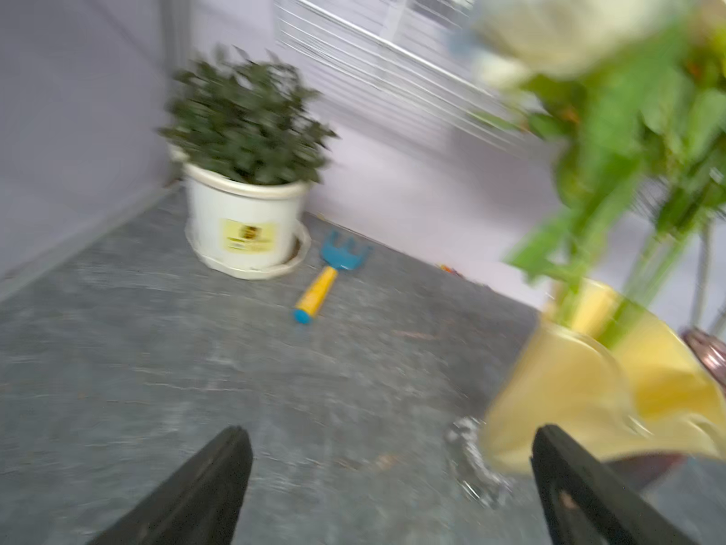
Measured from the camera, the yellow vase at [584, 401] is 8.3 in away.
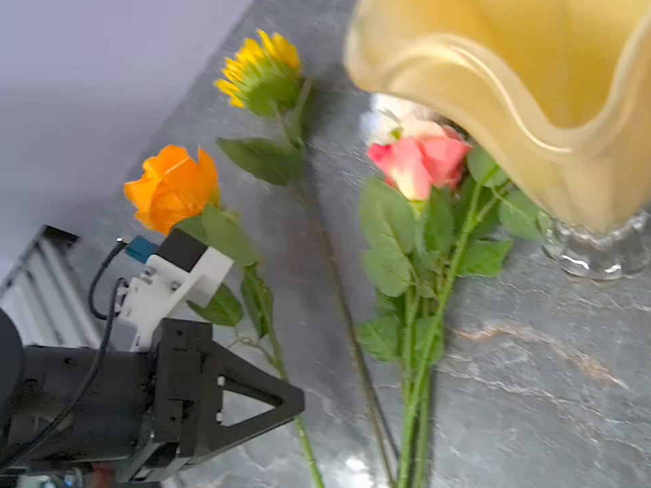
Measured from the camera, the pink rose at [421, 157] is 12.5 in away.
